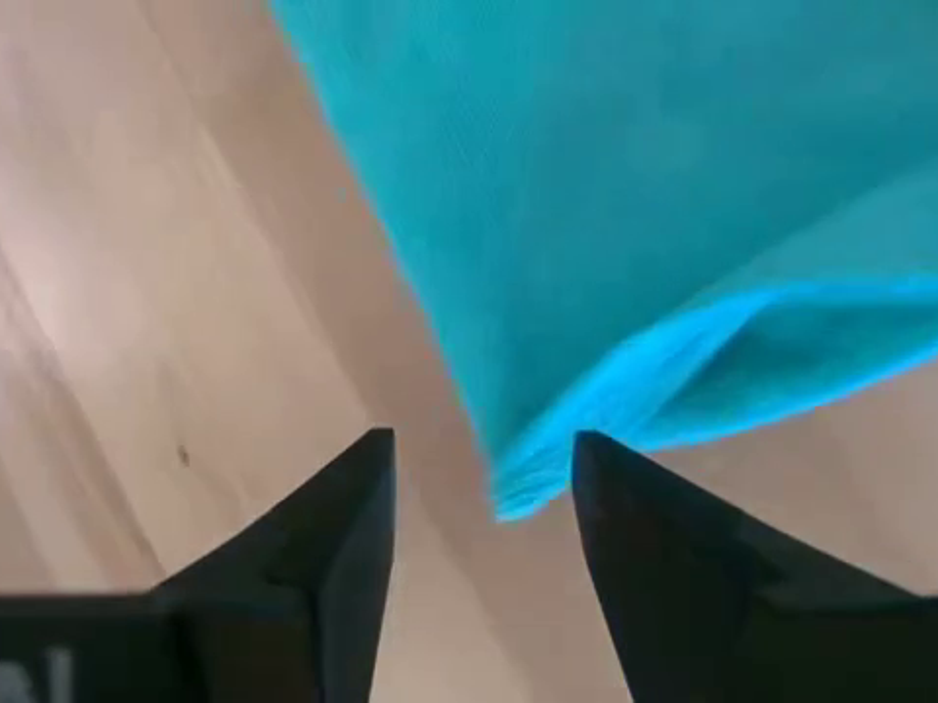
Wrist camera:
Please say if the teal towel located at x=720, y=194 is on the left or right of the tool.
right

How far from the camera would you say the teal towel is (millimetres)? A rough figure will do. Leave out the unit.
132

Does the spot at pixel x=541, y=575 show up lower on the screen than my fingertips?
yes

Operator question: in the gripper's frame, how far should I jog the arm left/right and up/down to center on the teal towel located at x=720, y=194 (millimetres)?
right by 49, up by 40

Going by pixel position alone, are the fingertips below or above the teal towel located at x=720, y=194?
below

